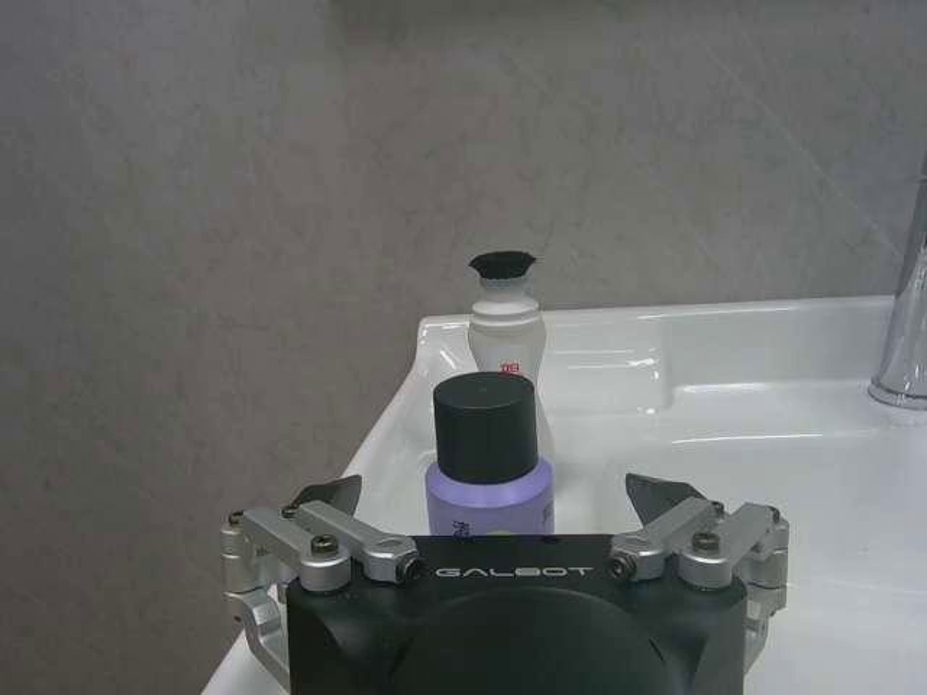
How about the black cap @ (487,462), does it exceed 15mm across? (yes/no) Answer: Yes.
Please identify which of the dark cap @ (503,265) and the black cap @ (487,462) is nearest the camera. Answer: black cap
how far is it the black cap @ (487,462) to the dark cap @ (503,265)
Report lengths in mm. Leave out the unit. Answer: 146
